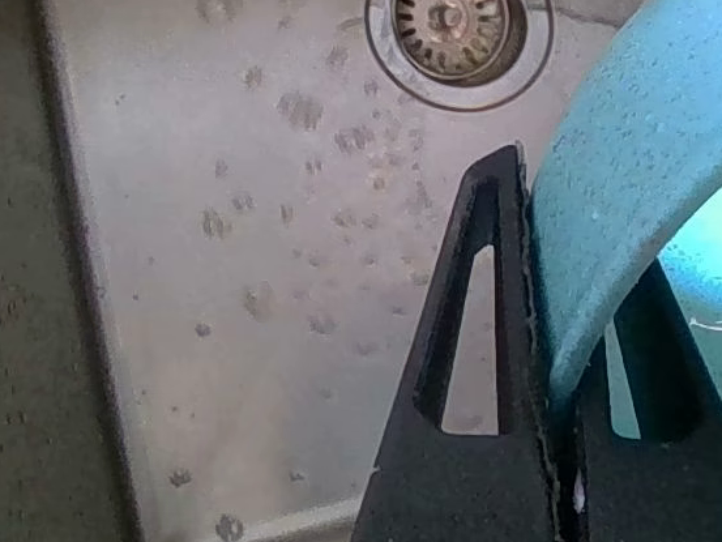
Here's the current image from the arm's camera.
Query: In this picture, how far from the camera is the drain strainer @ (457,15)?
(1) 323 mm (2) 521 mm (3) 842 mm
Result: (2)
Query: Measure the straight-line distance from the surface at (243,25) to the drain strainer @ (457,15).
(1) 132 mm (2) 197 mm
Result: (1)
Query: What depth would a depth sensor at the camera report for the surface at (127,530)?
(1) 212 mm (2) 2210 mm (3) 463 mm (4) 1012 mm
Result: (3)
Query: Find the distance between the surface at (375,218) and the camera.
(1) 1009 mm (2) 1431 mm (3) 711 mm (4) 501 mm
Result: (4)
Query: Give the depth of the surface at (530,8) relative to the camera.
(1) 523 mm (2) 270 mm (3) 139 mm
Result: (1)
